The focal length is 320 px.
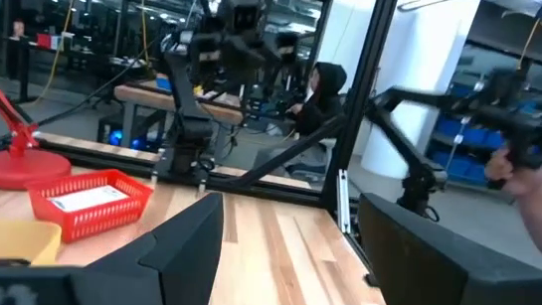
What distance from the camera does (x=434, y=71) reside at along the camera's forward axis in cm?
355.4

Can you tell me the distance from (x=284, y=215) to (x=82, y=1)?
159.54 inches

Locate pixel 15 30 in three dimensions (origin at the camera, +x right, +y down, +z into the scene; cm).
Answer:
(-297.9, -142.5, 364.4)

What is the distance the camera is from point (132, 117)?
1918 millimetres

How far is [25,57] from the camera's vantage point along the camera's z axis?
364.1 cm

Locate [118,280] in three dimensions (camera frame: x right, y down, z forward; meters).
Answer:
(-0.022, 0.018, 0.045)

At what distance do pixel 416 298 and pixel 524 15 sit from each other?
194.91 inches

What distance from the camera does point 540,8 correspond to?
3.52 metres

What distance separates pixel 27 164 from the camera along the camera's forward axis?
58.3 centimetres

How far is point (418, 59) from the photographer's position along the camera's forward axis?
11.702ft

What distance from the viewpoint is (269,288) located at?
46.0 cm

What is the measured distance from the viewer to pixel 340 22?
3583 mm

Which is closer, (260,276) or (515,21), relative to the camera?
(260,276)

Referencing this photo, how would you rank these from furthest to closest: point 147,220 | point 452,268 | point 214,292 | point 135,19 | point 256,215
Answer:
point 135,19, point 256,215, point 147,220, point 214,292, point 452,268

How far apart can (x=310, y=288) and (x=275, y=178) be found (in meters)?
0.45

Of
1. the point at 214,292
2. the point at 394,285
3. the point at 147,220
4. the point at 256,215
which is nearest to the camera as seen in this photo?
the point at 394,285

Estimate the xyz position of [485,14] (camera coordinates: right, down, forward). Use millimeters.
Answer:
(2505, -1613, 3777)

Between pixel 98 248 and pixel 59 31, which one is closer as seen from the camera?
pixel 98 248

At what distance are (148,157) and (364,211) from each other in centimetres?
81.8

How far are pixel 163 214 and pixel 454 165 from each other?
461.9 centimetres

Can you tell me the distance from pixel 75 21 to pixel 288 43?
4.06 meters

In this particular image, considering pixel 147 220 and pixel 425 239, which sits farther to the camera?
pixel 147 220

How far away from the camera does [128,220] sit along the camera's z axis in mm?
516
